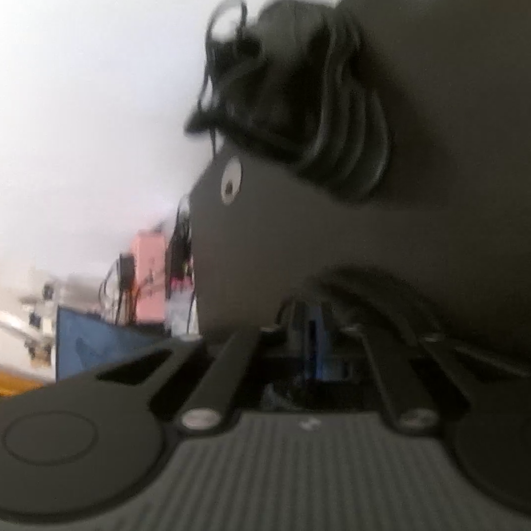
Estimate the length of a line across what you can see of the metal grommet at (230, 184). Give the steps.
Physical size ≈ 6.8 cm
Edges: (227, 204), (235, 157)
Size in the image = √((235 − 227)² + (204 − 157)²) = 48 px
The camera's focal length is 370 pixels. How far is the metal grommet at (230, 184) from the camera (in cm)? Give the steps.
Distance = focal length × physical size / size in the image = 370 × 6.8 / 48 = 52.4 cm
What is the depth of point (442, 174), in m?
0.239
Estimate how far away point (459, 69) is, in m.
0.236
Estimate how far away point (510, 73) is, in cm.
20.1
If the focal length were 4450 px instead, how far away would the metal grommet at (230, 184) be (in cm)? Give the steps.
Distance = focal length × physical size / size in the image = 4450 × 6.8 / 48 = 630.4 cm
